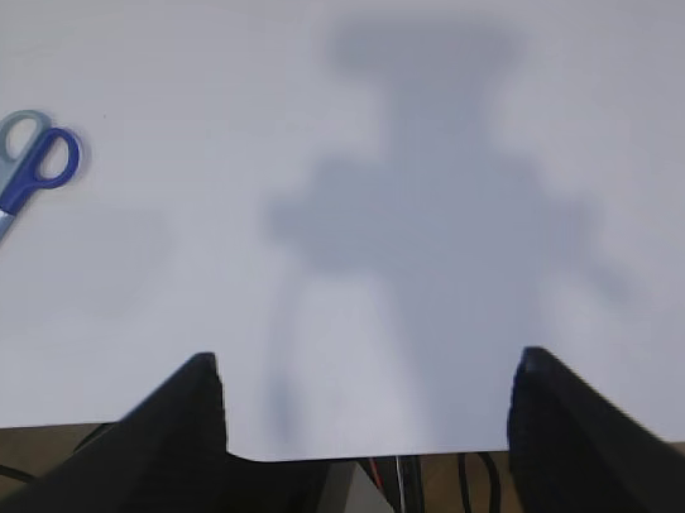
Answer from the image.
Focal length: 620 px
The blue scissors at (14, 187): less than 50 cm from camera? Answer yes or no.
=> Yes.
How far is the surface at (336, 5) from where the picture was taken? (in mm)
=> 339
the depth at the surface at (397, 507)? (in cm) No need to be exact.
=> 115
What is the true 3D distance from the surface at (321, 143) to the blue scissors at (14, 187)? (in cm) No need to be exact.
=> 17
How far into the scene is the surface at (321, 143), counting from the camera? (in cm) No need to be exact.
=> 34
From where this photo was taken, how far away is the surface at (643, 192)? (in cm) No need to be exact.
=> 31
